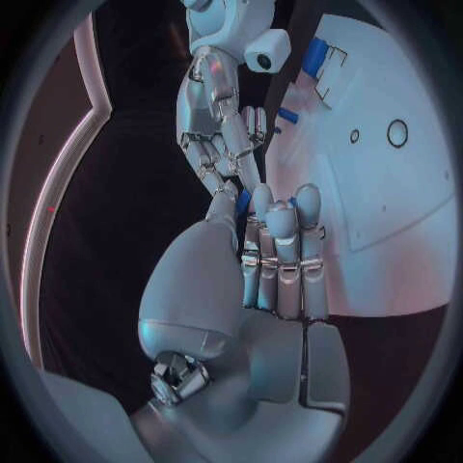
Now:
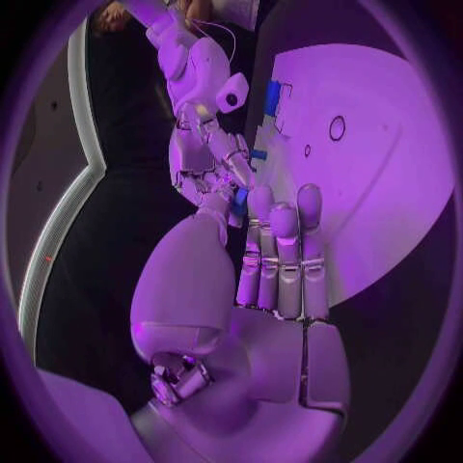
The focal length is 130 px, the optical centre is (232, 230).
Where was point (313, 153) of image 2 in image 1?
[362, 144]
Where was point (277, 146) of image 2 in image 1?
[314, 114]
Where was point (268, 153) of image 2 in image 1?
[300, 118]
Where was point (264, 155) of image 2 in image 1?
[295, 118]
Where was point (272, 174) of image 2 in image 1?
[302, 142]
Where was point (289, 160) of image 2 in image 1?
[328, 136]
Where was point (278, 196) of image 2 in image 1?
[305, 170]
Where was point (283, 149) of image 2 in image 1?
[320, 120]
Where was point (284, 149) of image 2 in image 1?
[321, 121]
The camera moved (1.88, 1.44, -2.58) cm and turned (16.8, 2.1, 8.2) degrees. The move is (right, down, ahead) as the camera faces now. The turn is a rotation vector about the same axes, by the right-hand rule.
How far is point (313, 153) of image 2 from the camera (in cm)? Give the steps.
Same point in image 1: (362, 144)
Lens distortion: too large to triangulate
Depth ≈ 12.6 cm
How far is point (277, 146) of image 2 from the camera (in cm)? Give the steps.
Same point in image 1: (314, 114)
Lens distortion: too large to triangulate
Depth ≈ 22.9 cm
